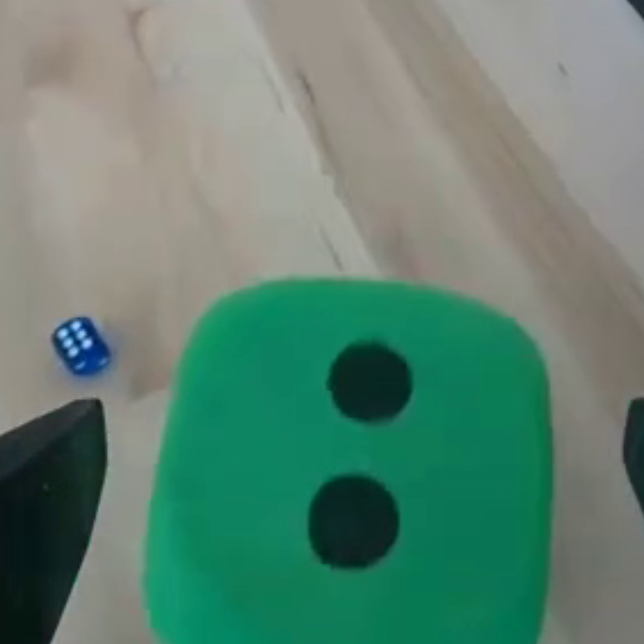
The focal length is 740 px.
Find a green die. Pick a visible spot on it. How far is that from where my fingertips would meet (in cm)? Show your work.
Where the fingertips would meet: pixel (371, 427), depth ≈ 11.0 cm
Green die: pixel (350, 540), depth ≈ 13.5 cm
Forward = object depth - fingertip depth = 13.5 - 11.0 = 2.5 cm
Right of the fingertips ≈ -0.1 cm
Down from the fingertips ≈ 2.5 cm
Total distance = sqrt(forward^2 + right^2 + down^2) = sqrt(2.5^2 + (-0.1)^2 + 2.5^2) = 3.5 cm
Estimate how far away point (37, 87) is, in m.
0.282
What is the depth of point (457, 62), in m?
0.282
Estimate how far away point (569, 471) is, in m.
0.217
